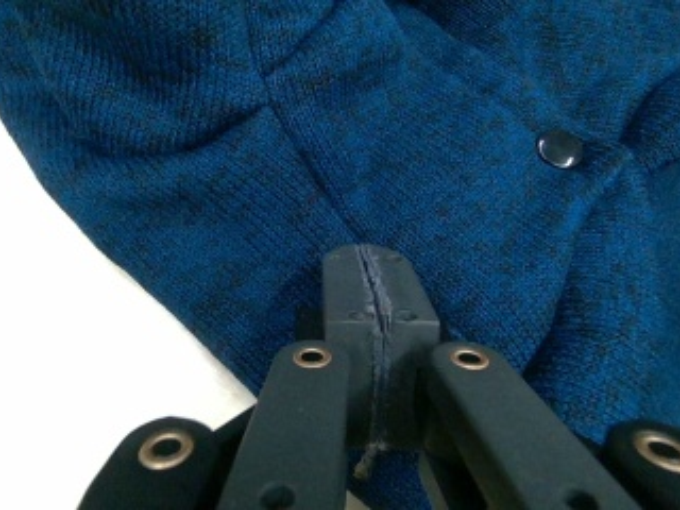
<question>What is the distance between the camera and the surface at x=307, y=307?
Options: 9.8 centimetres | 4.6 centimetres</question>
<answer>9.8 centimetres</answer>
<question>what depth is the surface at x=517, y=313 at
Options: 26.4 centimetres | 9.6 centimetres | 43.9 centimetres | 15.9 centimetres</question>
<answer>9.6 centimetres</answer>
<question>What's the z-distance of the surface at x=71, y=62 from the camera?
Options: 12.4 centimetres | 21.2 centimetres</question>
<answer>12.4 centimetres</answer>
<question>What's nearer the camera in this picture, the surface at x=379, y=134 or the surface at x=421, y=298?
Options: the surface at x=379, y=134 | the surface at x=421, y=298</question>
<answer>the surface at x=421, y=298</answer>
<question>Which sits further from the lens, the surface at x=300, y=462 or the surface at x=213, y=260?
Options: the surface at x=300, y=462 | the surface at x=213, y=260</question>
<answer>the surface at x=213, y=260</answer>
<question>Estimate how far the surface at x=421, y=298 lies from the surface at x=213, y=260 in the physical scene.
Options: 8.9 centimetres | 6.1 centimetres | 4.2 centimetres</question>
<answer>6.1 centimetres</answer>
